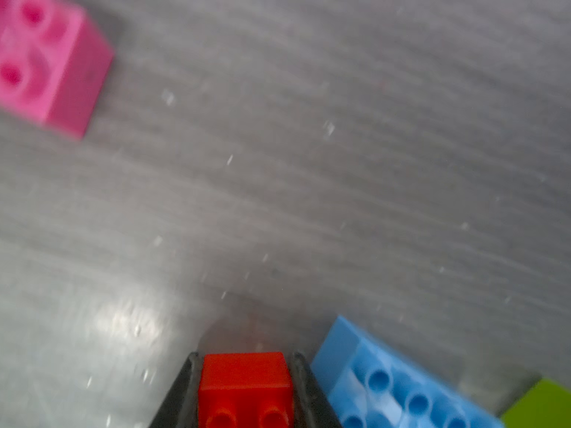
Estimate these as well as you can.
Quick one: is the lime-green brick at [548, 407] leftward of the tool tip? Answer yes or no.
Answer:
no
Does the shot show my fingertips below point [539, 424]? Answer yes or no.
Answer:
no
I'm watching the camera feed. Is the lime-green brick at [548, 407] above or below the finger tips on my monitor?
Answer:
below
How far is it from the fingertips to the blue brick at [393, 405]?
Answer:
approx. 5 centimetres
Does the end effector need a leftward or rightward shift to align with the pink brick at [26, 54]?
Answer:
left
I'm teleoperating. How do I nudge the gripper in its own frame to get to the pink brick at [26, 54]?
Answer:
left by 6 centimetres, then up by 10 centimetres, then forward by 2 centimetres
